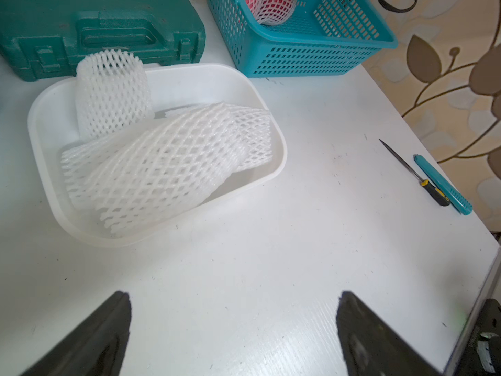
In the camera picture, the vertical way to aim at the green case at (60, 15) is up.
Counting only the direction the gripper points, the green case is ahead of the jaw tips by 245 mm.
The TCP must translate sideways to align with the green case, by 197 mm left.
